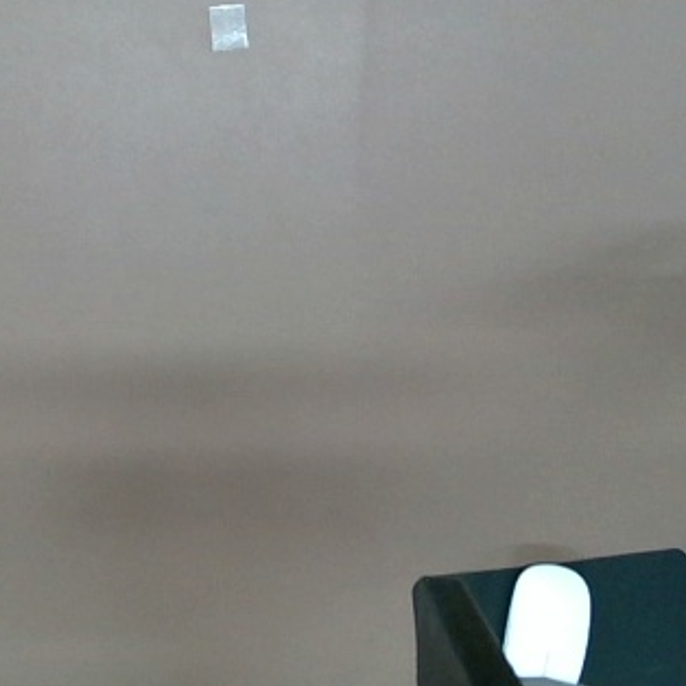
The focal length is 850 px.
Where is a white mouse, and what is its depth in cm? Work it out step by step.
Position in the image: (549, 617)
Endpoints: (539, 677), (558, 567)
Apparent size = sqrt((558 - 539)**2 + (677 - 567)**2) = 112 px
Real size ~ 8.3 cm
Depth = focal length * real size / apparent size = 850 * 8.3 / 112 = 63.0 cm
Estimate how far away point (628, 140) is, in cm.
58.8
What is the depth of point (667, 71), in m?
0.582
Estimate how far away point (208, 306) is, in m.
0.600
